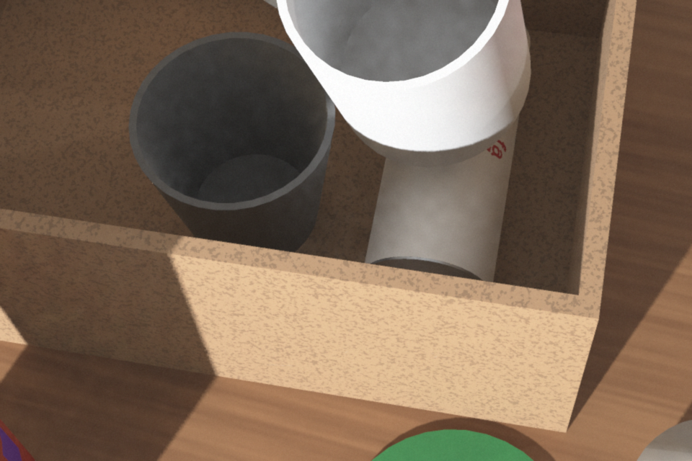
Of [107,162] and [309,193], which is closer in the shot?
[309,193]

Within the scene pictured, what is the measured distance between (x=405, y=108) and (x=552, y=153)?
16.6cm

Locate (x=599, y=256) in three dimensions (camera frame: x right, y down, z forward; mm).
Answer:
(86, 9, 465)

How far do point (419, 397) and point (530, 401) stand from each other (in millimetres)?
47

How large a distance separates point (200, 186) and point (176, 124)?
0.043 metres

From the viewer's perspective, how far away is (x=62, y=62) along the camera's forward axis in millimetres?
653

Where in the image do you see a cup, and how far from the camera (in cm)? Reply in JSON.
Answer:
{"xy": [236, 139], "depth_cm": 61.1}

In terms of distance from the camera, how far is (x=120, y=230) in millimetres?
479

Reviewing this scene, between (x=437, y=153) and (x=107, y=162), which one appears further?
(x=107, y=162)

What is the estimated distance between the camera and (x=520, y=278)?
591mm

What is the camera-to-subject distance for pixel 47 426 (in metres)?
0.576

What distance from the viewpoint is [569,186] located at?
610 millimetres

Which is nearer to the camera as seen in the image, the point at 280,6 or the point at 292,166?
the point at 280,6

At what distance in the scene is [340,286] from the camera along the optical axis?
0.472 meters

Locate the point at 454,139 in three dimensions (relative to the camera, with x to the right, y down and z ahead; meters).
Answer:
(0.041, -0.034, 0.515)

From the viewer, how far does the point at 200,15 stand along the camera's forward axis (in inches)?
26.03

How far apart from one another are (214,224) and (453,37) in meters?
0.122

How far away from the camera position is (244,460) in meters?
0.564
